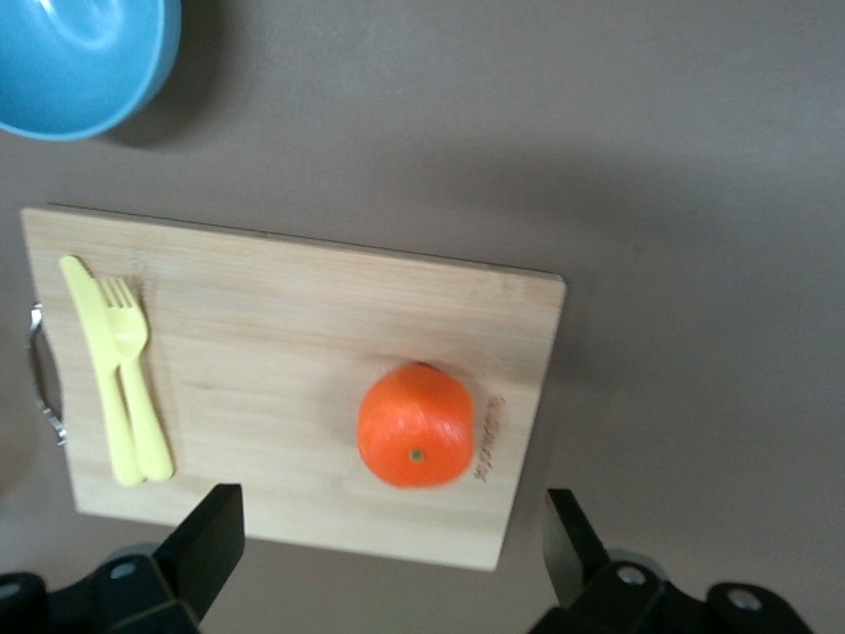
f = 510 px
Input: what in-plane offset gets the end effector aligned with the wooden cutting board at (277,329) in the wrist cam view
Output: left 3.3 inches, then up 1.7 inches
Input: Is the separation between the orange at (415,416) and the tool tip below 10 inches? Reply YES or NO.
Output: YES
Input: Depth to the wooden cutting board at (277,329), please.
Output: 12.8 inches
